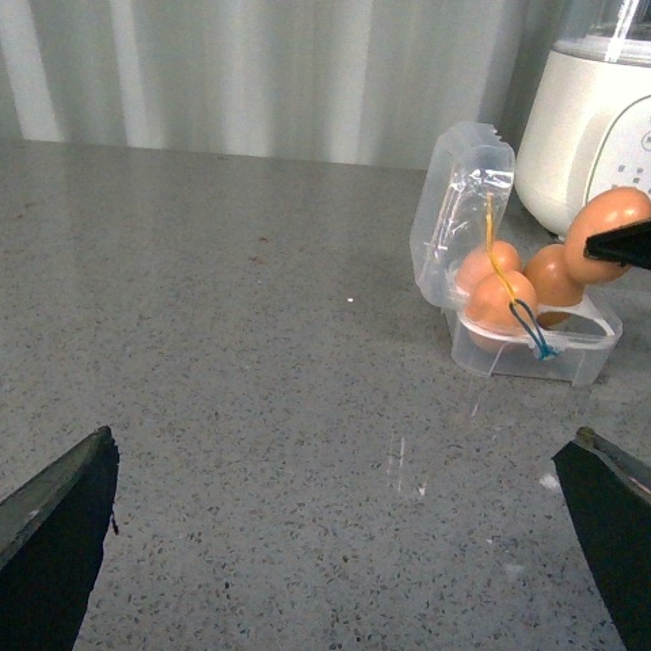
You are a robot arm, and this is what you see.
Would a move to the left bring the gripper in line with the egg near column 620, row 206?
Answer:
nope
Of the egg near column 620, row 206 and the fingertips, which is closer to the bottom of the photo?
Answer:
the fingertips
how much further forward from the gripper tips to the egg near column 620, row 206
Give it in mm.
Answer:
201 mm
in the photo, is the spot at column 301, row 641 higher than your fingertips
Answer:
nope
